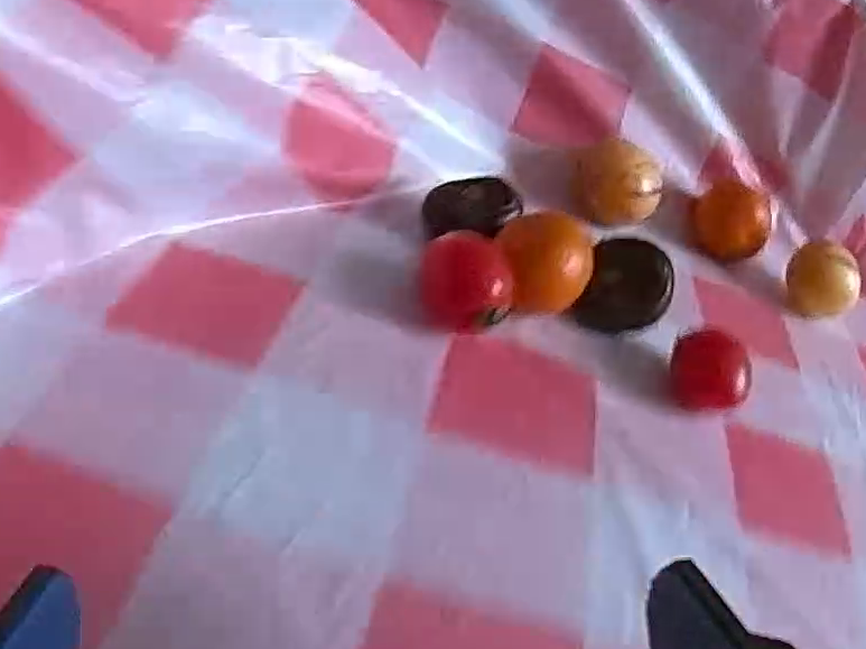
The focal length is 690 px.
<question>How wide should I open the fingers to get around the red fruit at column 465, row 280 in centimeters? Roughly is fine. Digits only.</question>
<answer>3</answer>
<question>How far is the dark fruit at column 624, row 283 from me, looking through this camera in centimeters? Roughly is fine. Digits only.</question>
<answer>26</answer>
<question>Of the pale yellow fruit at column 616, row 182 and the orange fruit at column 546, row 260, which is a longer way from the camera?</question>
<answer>pale yellow fruit</answer>
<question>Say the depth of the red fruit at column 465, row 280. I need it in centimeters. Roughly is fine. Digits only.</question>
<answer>24</answer>
